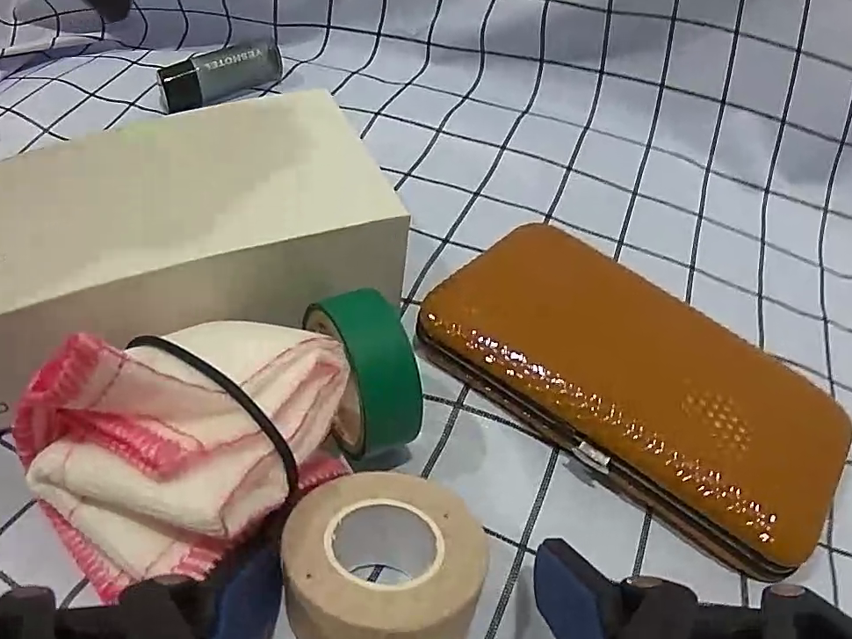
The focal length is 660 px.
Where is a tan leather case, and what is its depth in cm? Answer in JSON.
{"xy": [704, 428], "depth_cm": 18.9}
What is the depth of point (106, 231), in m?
0.18
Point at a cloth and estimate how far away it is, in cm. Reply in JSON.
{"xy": [154, 472], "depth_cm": 13.2}
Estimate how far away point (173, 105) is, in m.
0.32
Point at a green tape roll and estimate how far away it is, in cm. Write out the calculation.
Pixel: (383, 404)
Opposite edges: (346, 293), (388, 447)
Span in the image = sqrt((388 - 346)**2 + (447 - 293)**2) = 160 px
Actual span ~ 4.3 cm
Depth = focal length * actual span / span in the image = 660 * 4.3 / 160 = 17.7 cm
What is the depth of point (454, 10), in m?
0.33
